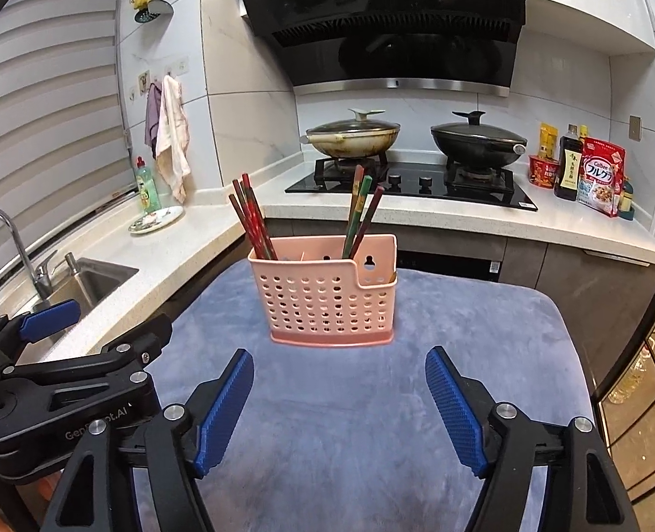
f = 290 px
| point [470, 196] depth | 73.8 centimetres |
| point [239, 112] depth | 85.8 centimetres |
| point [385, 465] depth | 25.6 centimetres |
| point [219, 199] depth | 87.3 centimetres |
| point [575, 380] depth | 28.2 centimetres |
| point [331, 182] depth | 93.4 centimetres |
